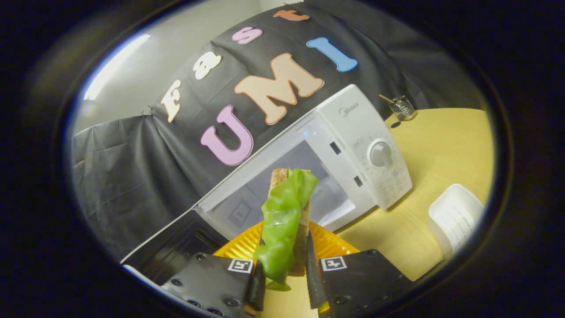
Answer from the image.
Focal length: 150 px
<question>distance the sandwich at pixel (287, 217) and the white microwave oven at pixel (352, 145)</question>
<answer>5.6 inches.</answer>
<question>How far is the sandwich at pixel (287, 217) from me, looking through this camera?</question>
<answer>3.8 inches.</answer>
<question>In three-dimensional space, how far apart are pixel (335, 145) and pixel (325, 125)?</question>
<answer>1.4 inches.</answer>
<question>Which one is closer up, the white microwave oven at pixel (352, 145) or pixel (340, 259)?</question>
<answer>Pixel (340, 259).</answer>
<question>Pixel (170, 214) and pixel (335, 145): which is further from the camera?</question>
<answer>Pixel (170, 214).</answer>
<question>Looking at this photo, is pixel (252, 61) or pixel (315, 117) farther from where the picture was taken?</question>
<answer>Pixel (252, 61).</answer>
<question>I'd like the distance from the camera to pixel (377, 107).</question>
<answer>21.7 inches.</answer>
